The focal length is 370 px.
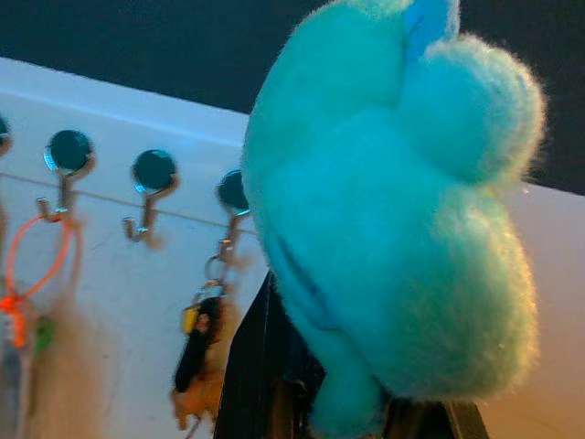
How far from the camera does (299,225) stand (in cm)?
6.0

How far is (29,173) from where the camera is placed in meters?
0.179

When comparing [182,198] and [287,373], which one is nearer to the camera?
[287,373]

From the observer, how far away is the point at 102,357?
180 mm

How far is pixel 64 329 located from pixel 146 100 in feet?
0.394

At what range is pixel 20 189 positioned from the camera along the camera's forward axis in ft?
0.590

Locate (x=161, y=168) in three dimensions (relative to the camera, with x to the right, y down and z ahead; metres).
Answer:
(-0.063, -0.022, 0.177)

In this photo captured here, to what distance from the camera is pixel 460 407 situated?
0.063m

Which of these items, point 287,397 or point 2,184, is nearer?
point 287,397

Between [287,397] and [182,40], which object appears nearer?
[287,397]

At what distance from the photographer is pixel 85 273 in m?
0.180

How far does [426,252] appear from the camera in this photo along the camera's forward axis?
5.5cm

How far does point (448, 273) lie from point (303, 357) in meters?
0.031

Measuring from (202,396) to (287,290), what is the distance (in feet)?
0.439

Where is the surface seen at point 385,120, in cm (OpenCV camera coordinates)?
(1.6, -1.6, 6.2)

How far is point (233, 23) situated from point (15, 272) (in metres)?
0.163

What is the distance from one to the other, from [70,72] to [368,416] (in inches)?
7.82

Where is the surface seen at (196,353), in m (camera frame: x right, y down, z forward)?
(-0.044, 0.063, 0.169)

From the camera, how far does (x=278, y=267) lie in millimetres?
65

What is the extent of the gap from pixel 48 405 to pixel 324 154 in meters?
0.202

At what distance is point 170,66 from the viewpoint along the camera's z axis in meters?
0.180
